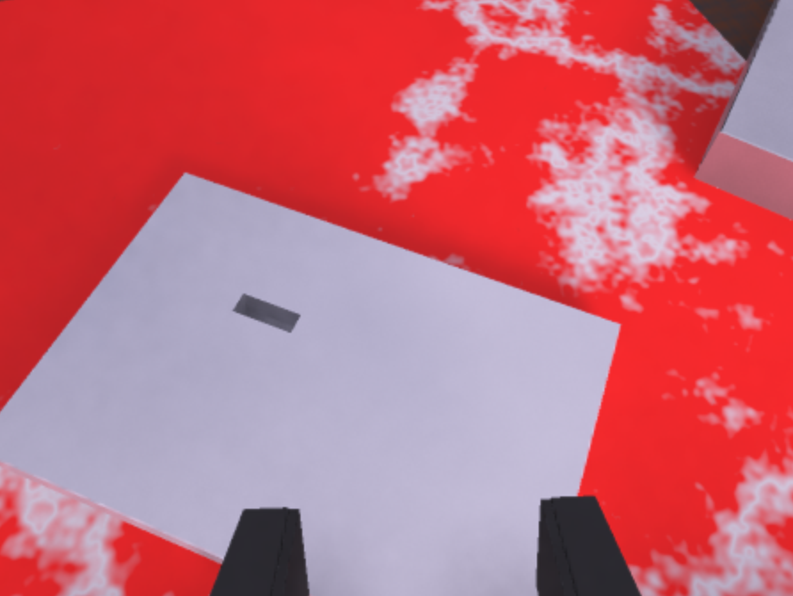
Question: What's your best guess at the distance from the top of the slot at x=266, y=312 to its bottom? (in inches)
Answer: 0.4 inches

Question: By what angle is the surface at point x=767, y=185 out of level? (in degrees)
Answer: 90 deg

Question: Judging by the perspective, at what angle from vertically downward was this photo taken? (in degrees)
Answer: 30 deg

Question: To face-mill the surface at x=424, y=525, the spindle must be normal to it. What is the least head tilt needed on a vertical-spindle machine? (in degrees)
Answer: 0 deg

